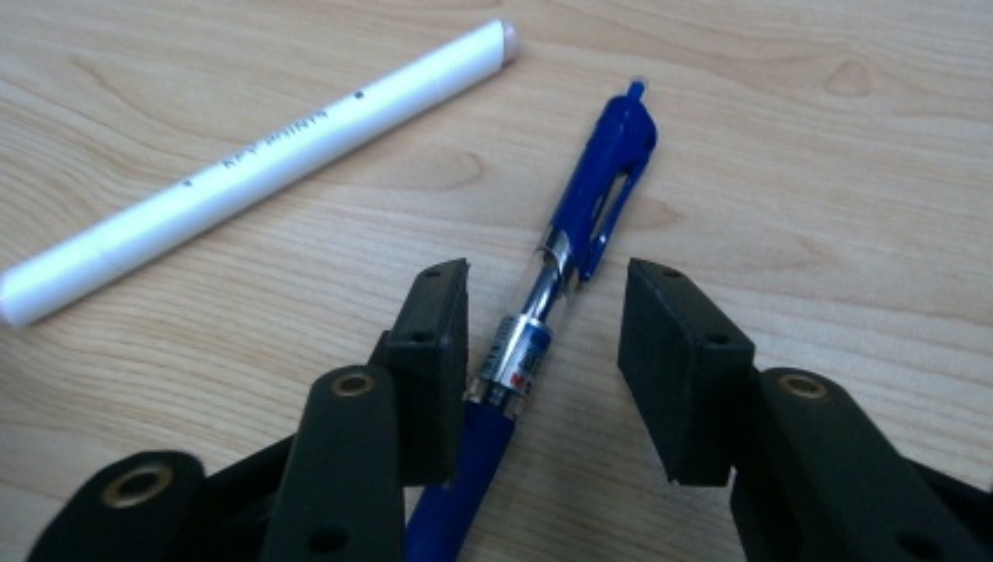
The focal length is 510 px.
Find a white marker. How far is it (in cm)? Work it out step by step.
Pixel: (256, 151)
Endpoints: (243, 149), (267, 194)
Span in pixels = √((267 − 243)² + (194 − 149)²) = 51 px
True span ≈ 1.2 cm
Depth = focal length × true span ÷ span in pixels = 510 × 1.2 ÷ 51 = 12.0 cm
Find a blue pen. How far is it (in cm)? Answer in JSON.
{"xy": [551, 310], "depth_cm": 10.9}
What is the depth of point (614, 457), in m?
0.104
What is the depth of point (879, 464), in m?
0.054
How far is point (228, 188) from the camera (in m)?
0.125
